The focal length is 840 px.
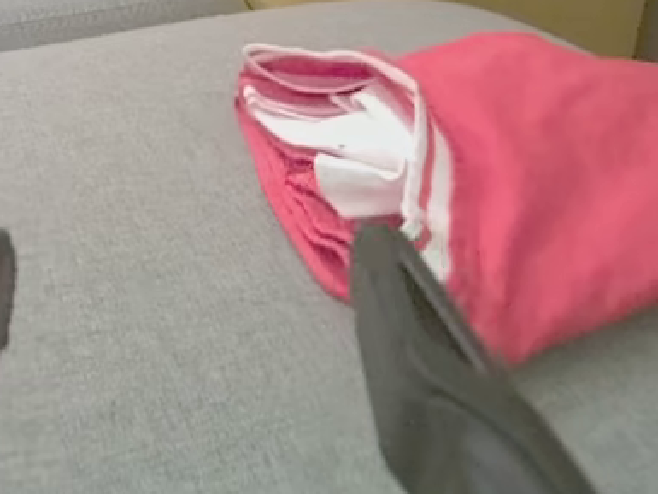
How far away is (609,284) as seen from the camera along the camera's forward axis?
249mm

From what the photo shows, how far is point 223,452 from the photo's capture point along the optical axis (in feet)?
0.707

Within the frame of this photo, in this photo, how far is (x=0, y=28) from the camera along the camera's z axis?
565 mm

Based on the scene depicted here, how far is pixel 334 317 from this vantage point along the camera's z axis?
25.6 centimetres

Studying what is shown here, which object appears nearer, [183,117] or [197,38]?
[183,117]

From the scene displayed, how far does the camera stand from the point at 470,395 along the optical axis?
0.083m

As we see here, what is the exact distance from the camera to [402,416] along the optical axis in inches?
3.46

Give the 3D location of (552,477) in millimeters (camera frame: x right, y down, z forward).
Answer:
(18, 19, 75)

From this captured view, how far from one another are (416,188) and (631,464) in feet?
0.287

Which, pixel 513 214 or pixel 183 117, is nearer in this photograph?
pixel 513 214

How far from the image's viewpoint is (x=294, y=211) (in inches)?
11.40

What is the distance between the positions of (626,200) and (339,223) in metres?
0.087

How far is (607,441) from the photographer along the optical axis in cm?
23.2

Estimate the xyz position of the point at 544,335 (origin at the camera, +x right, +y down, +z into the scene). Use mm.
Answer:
(55, 23, 235)

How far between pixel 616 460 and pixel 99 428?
0.130m

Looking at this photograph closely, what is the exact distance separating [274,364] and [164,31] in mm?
281

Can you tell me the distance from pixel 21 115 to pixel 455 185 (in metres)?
0.197

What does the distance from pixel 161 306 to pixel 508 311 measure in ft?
0.324

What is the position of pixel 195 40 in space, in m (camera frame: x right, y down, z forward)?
(-0.070, -0.110, 0.438)

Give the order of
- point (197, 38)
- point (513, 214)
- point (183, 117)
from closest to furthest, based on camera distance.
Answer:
point (513, 214)
point (183, 117)
point (197, 38)

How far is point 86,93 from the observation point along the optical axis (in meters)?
0.375

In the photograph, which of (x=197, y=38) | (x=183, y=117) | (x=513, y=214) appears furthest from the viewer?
(x=197, y=38)
